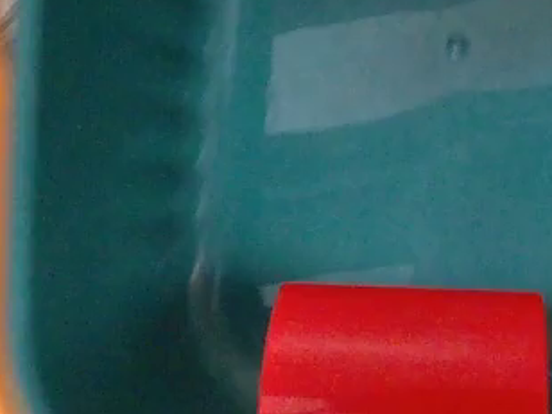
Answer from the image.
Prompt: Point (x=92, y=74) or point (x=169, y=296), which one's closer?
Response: point (x=92, y=74)

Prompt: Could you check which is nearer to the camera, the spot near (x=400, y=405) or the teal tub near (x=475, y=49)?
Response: the spot near (x=400, y=405)

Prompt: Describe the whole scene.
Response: The camera looks down into a smooth teal plastic container, with pale reflections on its base. A bright red object with a smooth surface sits at the bottom of the view, partly cut off by the edge of the photo. A strip of orange shows along the left edge, outside the container.

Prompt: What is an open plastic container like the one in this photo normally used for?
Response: It is normally used for holding, storing or carrying things.

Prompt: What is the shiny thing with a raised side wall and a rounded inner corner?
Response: It is a teal plastic tub or tray, seen from above.

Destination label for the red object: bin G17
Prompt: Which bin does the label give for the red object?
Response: Bin G17

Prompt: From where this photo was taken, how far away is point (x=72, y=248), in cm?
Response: 16.2 centimeters

